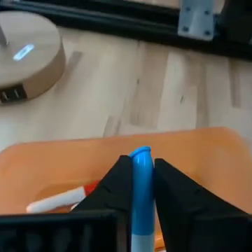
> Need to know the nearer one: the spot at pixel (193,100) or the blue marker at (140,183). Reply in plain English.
The blue marker at (140,183) is closer.
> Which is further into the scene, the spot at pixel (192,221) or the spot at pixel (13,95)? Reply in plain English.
The spot at pixel (13,95) is the farther one.
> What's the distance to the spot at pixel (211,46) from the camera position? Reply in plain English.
I'd say 32.8 centimetres.
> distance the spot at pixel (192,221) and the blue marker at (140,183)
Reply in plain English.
Roughly 3.7 centimetres in a straight line.
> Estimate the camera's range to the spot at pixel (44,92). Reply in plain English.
It's 27.8 centimetres away.
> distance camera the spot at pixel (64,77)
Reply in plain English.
29.4 centimetres, roughly.
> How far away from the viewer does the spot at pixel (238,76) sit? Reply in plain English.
It's about 31.3 centimetres away.
